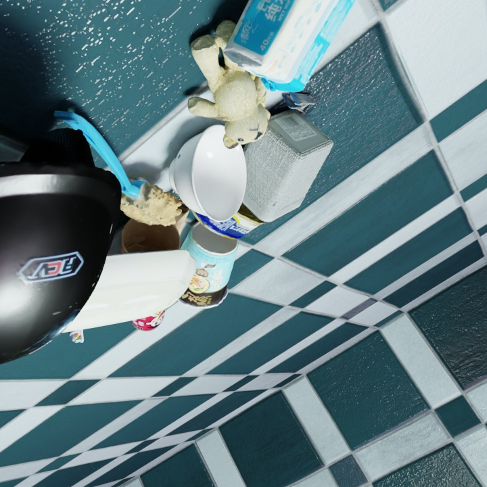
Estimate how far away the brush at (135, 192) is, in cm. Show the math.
Edges: (54, 115), (177, 222)
Actual size across the view ≈ 18.9 cm
Size in pixels = √((177 − 54)² + (222 − 115)²) = 163 px
Focal length ≈ 620 px
Depth = focal length × actual size ÷ size in pixels = 620 × 18.9 ÷ 163 = 71.9 cm
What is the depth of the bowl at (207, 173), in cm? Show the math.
Edges: (216, 124), (216, 221)
Actual size across the view ≈ 12.1 cm
Size in pixels = 221 − 124 = 97 px
Depth = focal length × actual size ÷ size in pixels = 620 × 12.1 ÷ 97 = 77.3 cm
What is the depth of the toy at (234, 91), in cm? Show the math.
Edges: (198, 37), (249, 142)
Actual size across the view ≈ 12.6 cm
Size in pixels = √((249 − 198)² + (142 − 37)²) = 117 px
Depth = focal length × actual size ÷ size in pixels = 620 × 12.6 ÷ 117 = 66.8 cm
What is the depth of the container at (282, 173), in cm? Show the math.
Edges: (316, 126), (245, 206)
Actual size across the view ≈ 14.2 cm
Size in pixels = √((316 − 245)² + (206 − 126)²) = 107 px
Depth = focal length × actual size ÷ size in pixels = 620 × 14.2 ÷ 107 = 82.3 cm
